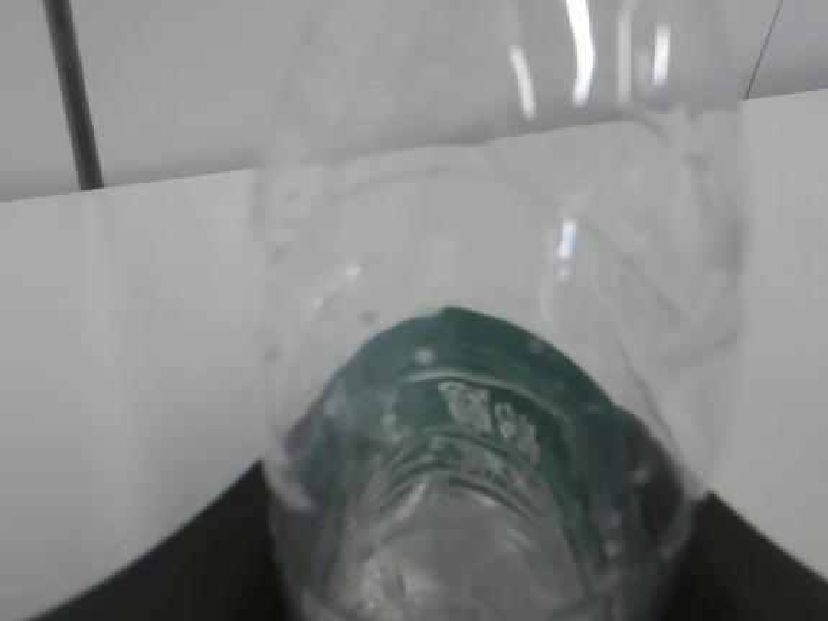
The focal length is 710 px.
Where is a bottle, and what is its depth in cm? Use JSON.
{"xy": [455, 62], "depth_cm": 35.8}
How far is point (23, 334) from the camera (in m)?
0.220
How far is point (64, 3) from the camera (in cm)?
26.3
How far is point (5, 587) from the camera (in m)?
0.156
